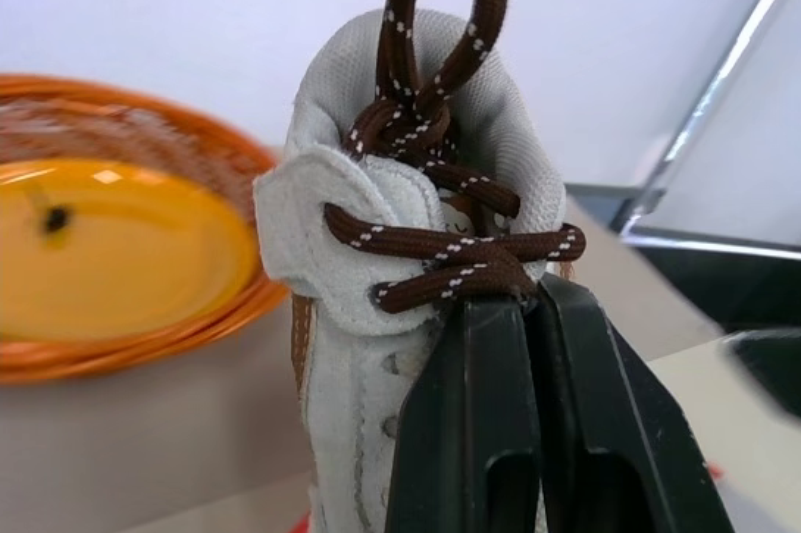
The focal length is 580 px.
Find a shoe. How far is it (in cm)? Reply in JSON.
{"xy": [379, 225], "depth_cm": 8.5}
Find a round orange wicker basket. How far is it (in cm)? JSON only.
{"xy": [53, 118], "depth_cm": 41.5}
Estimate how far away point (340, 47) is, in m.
0.096
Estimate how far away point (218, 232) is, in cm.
41.4
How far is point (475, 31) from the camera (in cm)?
8.6
